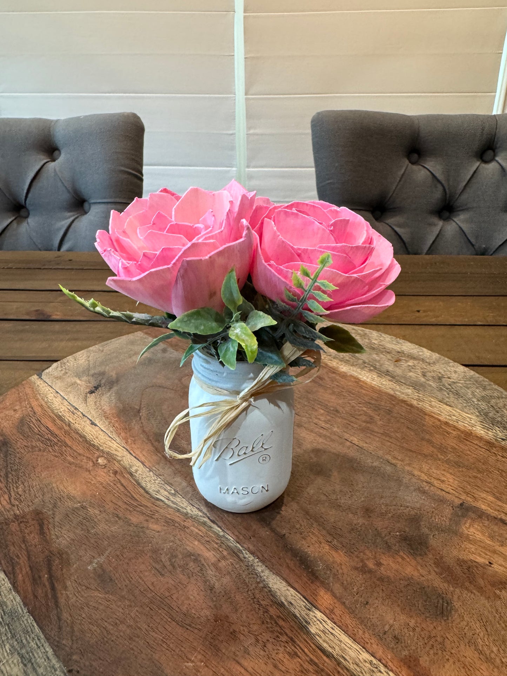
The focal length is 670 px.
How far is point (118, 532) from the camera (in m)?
0.565
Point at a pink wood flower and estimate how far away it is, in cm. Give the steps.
Pixel: (179, 247)
Edge pixels: (111, 268), (248, 225)
Size in the image = √((248 - 111)² + (268 - 225)²) = 144 px
Physical size ≈ 10.0 cm
Distance = focal length · physical size / size in the image = 670 · 10.0 / 144 = 46.5 cm
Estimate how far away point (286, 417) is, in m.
0.555
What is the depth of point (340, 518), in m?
0.585
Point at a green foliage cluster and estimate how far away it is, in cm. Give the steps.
Pixel: (252, 323)
Edge pixels: (65, 294), (341, 326)
Size in the image = √((341 - 65)² + (326 - 294)²) = 278 px
Physical size ≈ 20.1 cm
Distance = focal length · physical size / size in the image = 670 · 20.1 / 278 = 48.4 cm
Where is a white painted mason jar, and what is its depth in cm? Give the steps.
Pixel: (244, 441)
Edge pixels: (215, 360), (255, 509)
Size in the image = √((255 - 215)² + (509 - 360)²) = 154 px
Physical size ≈ 12.9 cm
Distance = focal length · physical size / size in the image = 670 · 12.9 / 154 = 56.1 cm
